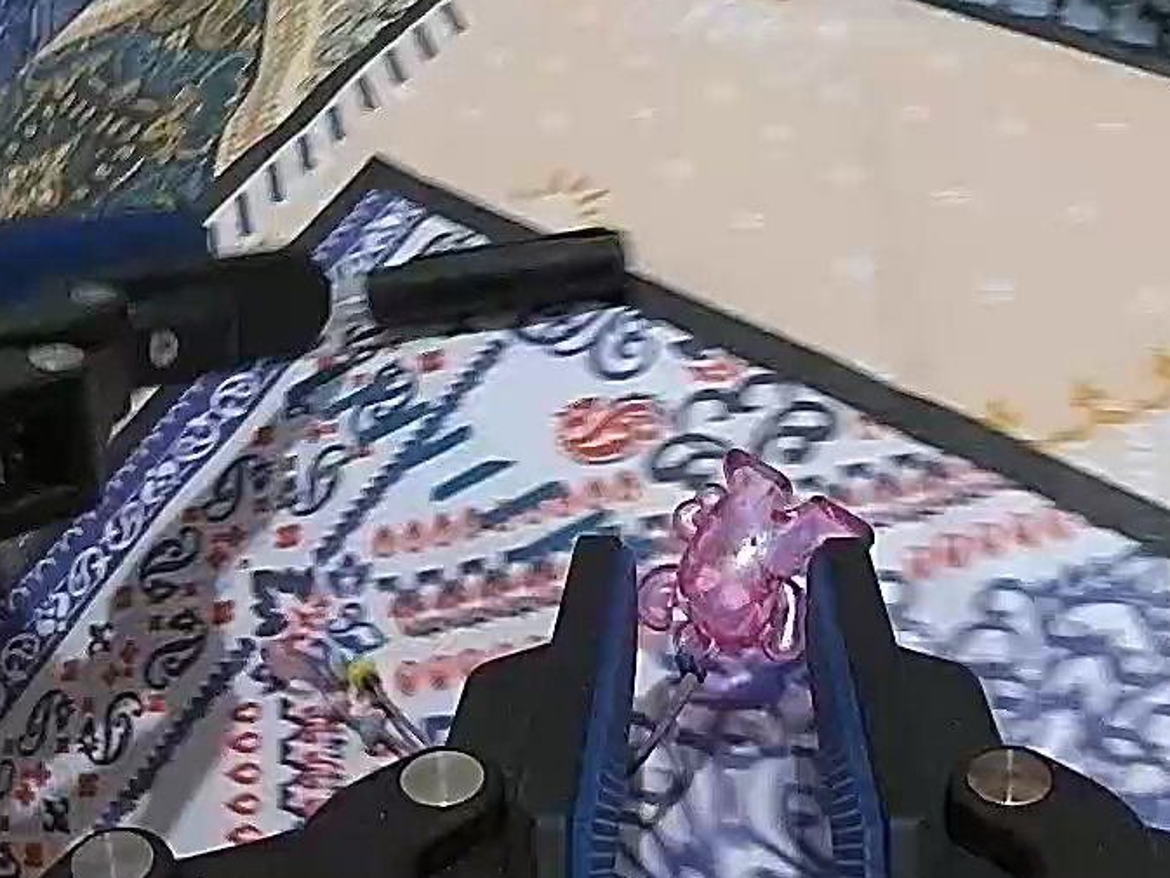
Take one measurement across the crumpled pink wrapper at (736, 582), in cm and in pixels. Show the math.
True size: about 2.7 cm
Edge pixels: (695, 649), (794, 491)
Size in pixels = sqrt((794 - 695)^2 + (649 - 491)^2) = 186 px
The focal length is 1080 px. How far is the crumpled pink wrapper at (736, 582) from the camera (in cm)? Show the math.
Distance from the camera = focal length * true size / size in pixels = 1080 * 2.7 / 186 = 15.7 cm
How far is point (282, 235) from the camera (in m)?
0.21
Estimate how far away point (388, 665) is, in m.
0.15
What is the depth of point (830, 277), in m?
0.18
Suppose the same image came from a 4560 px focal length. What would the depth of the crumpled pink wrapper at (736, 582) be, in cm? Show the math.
Distance from the camera = focal length * true size / size in pixels = 4560 * 2.7 / 186 = 66.2 cm
